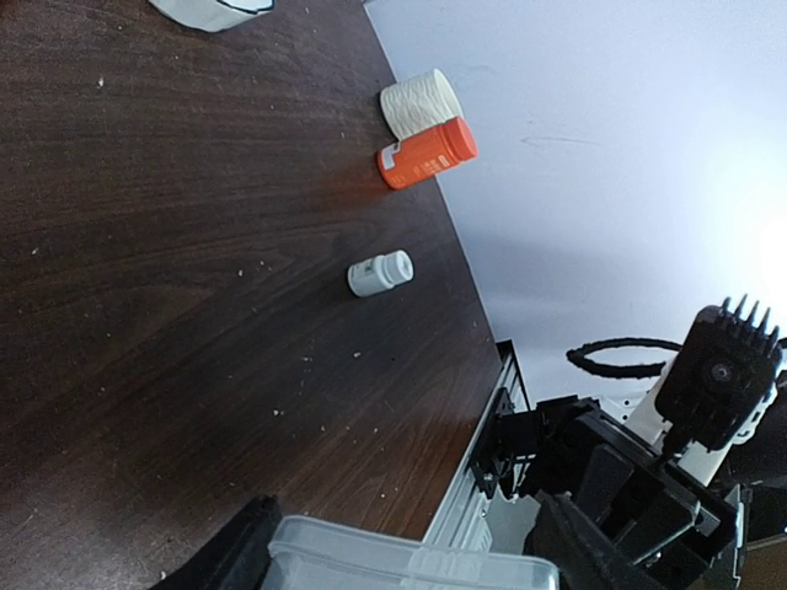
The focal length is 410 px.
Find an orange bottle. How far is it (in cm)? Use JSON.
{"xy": [411, 160], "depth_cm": 44.5}
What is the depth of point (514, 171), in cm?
64.5
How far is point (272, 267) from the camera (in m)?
0.275
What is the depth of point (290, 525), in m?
0.077
